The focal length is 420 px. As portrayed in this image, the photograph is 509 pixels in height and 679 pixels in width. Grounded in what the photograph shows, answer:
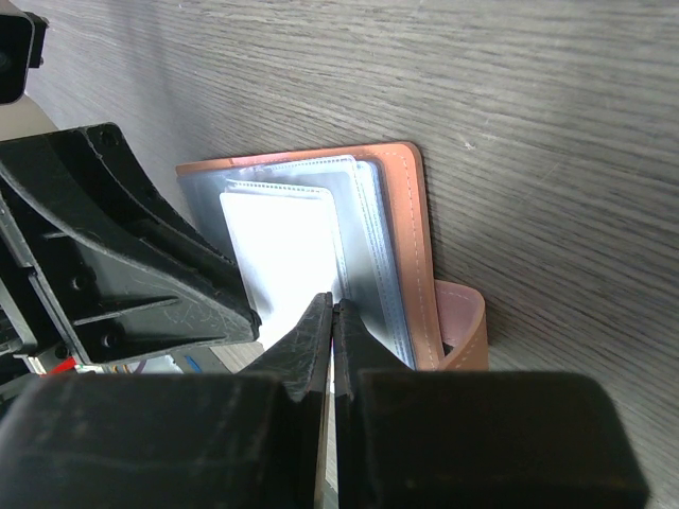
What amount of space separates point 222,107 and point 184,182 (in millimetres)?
58

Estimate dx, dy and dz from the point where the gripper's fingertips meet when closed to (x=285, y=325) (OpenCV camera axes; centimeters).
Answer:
(-2.1, 1.3, 3.2)

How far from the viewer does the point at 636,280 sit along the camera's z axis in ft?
0.270

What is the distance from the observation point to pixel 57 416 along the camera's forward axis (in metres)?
0.032

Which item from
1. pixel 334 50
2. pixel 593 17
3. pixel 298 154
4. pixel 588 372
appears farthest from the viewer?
pixel 298 154

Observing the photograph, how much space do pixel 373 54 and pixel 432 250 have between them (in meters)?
0.056

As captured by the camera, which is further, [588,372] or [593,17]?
[588,372]

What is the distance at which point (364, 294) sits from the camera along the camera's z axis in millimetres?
139

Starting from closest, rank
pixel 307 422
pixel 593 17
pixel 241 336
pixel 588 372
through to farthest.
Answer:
pixel 307 422 → pixel 593 17 → pixel 588 372 → pixel 241 336

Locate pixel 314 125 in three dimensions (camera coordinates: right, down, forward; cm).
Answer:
(-0.9, -4.3, 13.8)

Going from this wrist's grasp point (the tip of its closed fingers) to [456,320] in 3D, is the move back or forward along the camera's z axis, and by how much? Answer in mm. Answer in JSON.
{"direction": "back", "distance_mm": 28}

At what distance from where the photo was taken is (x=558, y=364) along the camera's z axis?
0.338 ft

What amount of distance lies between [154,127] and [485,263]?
0.723 feet

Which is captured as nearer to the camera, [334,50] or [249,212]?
[334,50]

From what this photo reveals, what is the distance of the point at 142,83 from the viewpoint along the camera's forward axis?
0.236 meters

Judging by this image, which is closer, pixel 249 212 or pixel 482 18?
pixel 482 18

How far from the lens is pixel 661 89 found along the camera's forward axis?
0.068 meters

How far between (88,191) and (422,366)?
6.20 inches

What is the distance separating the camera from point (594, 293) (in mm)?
90

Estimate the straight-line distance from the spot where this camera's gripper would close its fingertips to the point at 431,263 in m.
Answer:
0.044

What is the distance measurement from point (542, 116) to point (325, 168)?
0.209 ft

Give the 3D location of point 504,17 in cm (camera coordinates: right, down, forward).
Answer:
(3.3, -4.7, 8.2)

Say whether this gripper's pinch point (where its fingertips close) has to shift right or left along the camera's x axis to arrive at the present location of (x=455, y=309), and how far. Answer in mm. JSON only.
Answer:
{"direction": "right", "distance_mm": 36}

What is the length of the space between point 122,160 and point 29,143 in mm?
38

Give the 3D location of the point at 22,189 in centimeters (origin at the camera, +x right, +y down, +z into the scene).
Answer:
(-11.8, -2.4, 15.2)

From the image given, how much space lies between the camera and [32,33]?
0.577 ft

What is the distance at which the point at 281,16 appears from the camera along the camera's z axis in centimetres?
13.0
